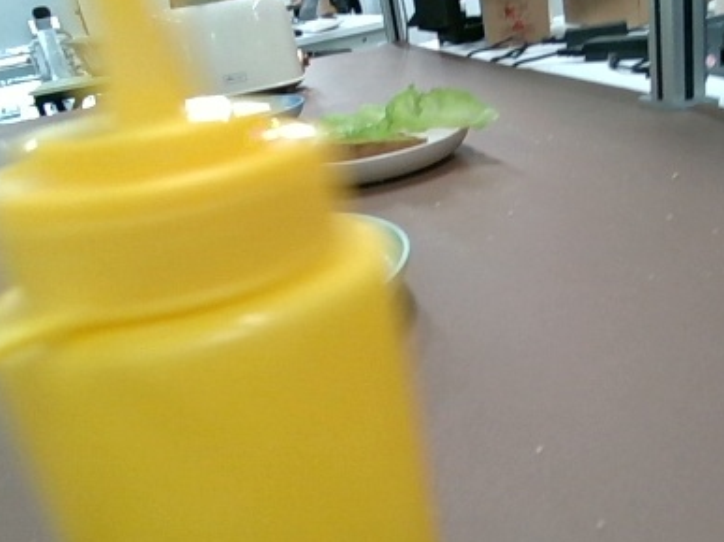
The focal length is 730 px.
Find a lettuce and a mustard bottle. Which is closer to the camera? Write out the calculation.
Lettuce: at (416, 111), depth ≈ 63.8 cm
Mustard bottle: at (191, 339), depth ≈ 5.8 cm
Depths: 5.8 < 63.8
Closer: mustard bottle
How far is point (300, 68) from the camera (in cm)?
127.2
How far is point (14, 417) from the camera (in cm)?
34.9
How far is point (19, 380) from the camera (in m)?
0.062
